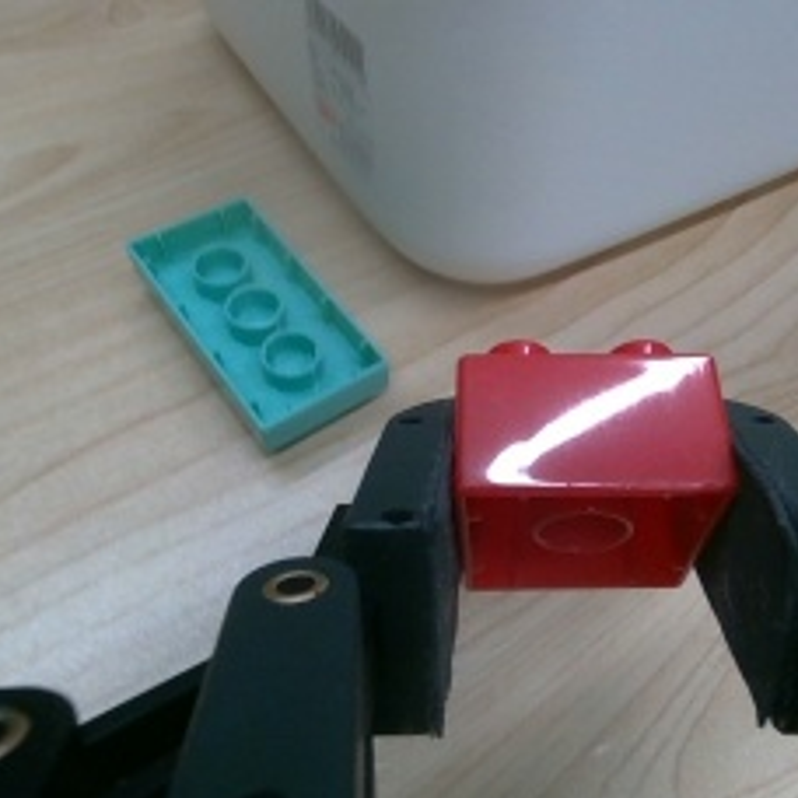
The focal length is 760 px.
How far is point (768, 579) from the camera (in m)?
0.079
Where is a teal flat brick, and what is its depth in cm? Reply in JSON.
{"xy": [257, 320], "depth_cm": 17.8}
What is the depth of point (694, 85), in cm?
16.6
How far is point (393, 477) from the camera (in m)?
0.083
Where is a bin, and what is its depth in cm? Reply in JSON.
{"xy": [603, 120], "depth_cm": 15.8}
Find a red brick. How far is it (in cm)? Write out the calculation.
Location: (593, 474)
Edge pixels: (456, 467), (736, 467)
Size in the image = 736 - 456 = 280 px
Physical size ≈ 3.3 cm
Depth = focal length × physical size / size in the image = 760 × 3.3 / 280 = 9.0 cm
